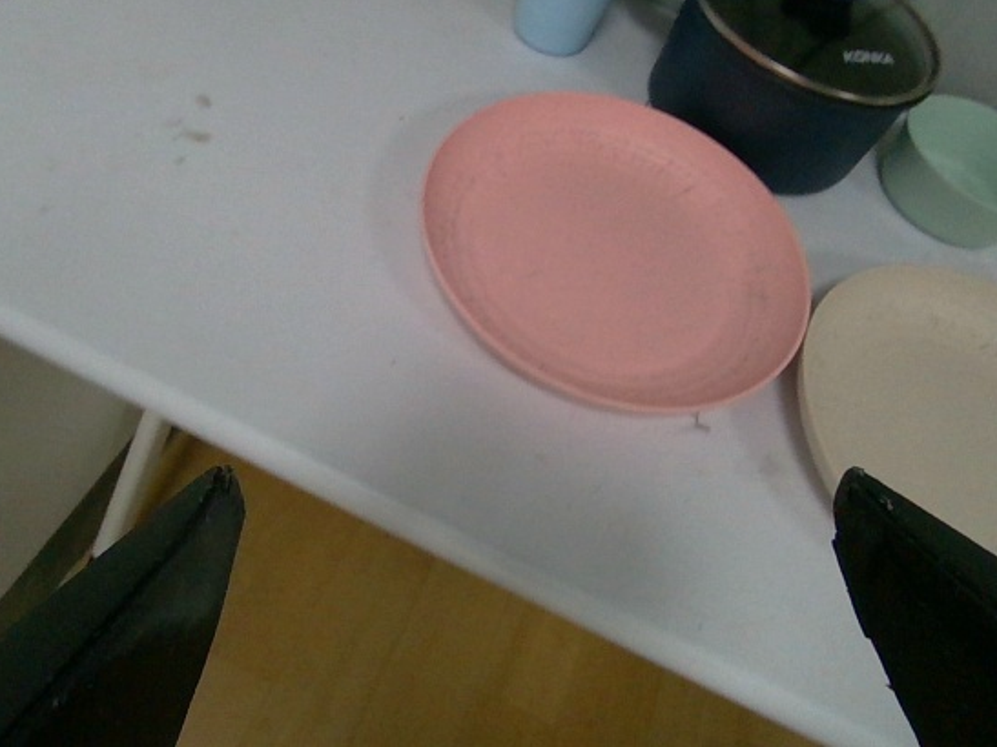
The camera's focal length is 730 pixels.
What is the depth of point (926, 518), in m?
0.087
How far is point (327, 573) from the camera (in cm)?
103.8
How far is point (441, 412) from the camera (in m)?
0.355
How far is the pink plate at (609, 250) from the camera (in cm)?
39.9
